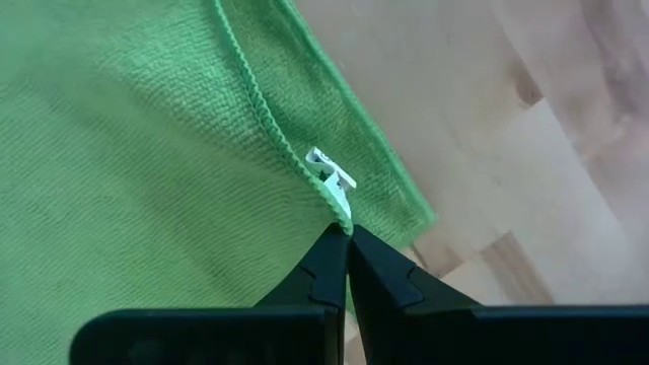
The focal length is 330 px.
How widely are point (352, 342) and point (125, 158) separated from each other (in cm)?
13.4

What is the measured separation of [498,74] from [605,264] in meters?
0.106

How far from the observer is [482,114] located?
14.6 cm

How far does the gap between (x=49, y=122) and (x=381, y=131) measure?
0.143 metres

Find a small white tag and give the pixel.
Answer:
(332, 177)

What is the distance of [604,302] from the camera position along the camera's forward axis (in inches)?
6.31

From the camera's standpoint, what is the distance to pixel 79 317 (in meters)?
0.152

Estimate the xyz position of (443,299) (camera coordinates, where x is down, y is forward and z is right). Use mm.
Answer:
(22, 61, 23)

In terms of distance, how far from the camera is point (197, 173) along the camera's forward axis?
0.140 metres

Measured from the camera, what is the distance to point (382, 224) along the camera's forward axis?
0.482ft

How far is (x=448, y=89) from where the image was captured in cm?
14.4

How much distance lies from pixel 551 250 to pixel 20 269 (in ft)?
0.807

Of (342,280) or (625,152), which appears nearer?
(342,280)

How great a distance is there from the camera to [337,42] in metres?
0.140

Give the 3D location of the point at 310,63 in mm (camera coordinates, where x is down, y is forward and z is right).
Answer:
(-50, 140, -5)

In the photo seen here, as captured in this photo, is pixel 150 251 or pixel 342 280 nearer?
pixel 342 280

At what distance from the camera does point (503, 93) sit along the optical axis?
5.71 inches
